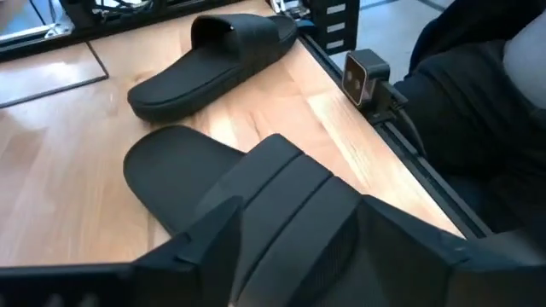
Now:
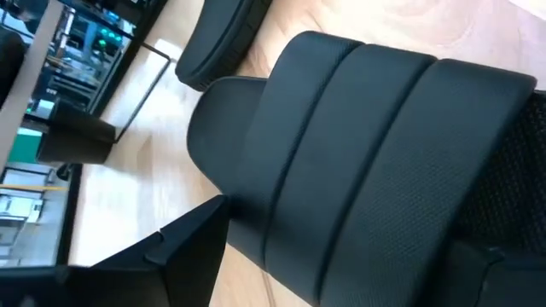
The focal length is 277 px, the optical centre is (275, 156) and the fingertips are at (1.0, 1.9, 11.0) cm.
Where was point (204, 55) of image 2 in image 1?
[165, 97]
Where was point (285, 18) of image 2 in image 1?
[234, 107]
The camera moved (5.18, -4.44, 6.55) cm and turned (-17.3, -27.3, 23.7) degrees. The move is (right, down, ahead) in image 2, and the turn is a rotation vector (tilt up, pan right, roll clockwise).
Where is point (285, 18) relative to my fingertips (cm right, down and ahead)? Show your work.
In image 1: (234, 107)
Lens distortion: small
With the camera's turn undone = (234, 107) rotated by (17.3, 27.3, -23.7) degrees = (331, 6)
Shift in x = 331 − 285 = 46 px
Pixels from centre = 331 − 275 = 56 px
Depth = (focal length × move right − pixels from centre × move ahead) / shift = (277 × 5.18 − 56 × 6.55) / 46 = (1434.86 − 366.8) / 46 = 1068.06 / 46 = 23.2 cm
Right of the camera = (x − centre x) × depth / focal length = (285 − 275) × 23.2 / 277 = 0.8 cm
Down from the camera = (y − centre y) × depth / focal length = (18 − 156) × 23.2 / 277 = -11.6 cm
From the fingertips = (right, down, depth) − fingertips = (0.8, -11.6, 23.2) − (1.0, 1.9, 11.0) = (-0.2, -13.5, 12.2) cm
If I closed now, would that point be between the fingertips? no
